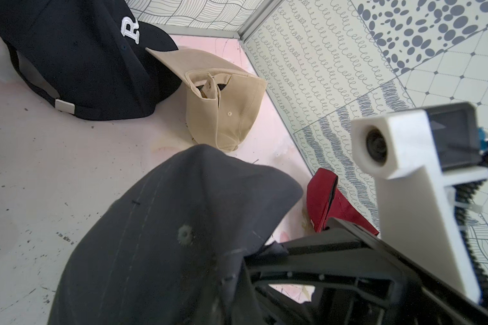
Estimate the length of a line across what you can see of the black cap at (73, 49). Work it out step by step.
Physical size ≈ 16.4 cm
Edges: (33, 90), (124, 0)
Size in pixels = √((124 - 33)² + (90 - 0)²) = 128 px
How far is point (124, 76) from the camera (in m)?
0.277
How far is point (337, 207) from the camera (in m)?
0.538
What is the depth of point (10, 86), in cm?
24.3
